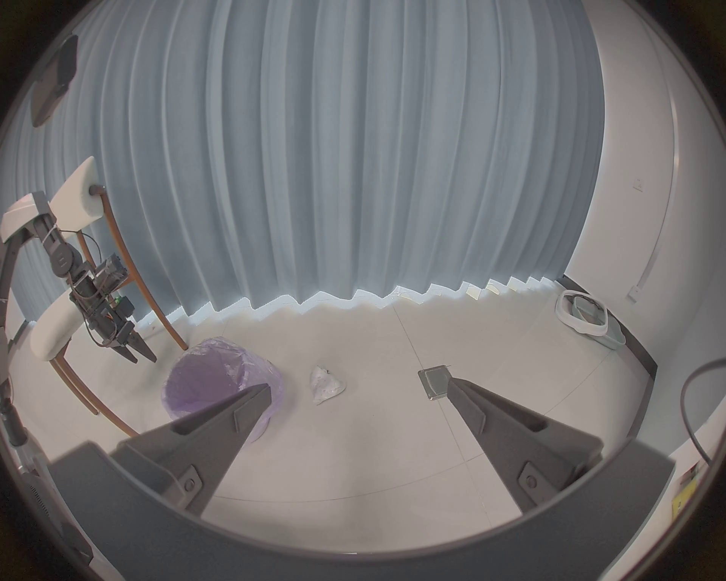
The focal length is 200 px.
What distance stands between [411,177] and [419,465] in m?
0.956

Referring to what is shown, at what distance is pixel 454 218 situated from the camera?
80.2cm

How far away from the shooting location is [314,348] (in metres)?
0.726

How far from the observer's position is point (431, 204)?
74.6 centimetres

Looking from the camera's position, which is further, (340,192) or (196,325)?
(196,325)

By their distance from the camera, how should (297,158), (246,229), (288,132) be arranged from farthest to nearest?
(246,229)
(297,158)
(288,132)

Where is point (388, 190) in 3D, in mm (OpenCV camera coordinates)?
(100, -381, 677)

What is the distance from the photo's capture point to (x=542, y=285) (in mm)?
1182

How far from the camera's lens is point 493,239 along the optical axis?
0.869 metres

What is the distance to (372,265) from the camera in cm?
88.3

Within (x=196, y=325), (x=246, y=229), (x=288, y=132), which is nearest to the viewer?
(x=288, y=132)

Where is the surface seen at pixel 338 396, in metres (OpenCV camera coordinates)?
(-0.076, 0.330, 0.576)

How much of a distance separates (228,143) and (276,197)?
25.9cm

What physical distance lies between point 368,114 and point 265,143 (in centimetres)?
37.7

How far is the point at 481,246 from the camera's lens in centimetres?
89.0

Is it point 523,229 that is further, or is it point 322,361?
point 523,229

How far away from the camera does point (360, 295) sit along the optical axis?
1.011 metres

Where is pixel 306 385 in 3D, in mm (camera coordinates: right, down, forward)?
(-184, 309, 601)

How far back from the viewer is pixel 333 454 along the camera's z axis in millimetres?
430

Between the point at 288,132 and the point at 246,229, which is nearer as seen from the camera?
the point at 288,132

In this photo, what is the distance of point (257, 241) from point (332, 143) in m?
0.468

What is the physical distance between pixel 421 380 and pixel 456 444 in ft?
0.786

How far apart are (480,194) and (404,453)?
1007 mm
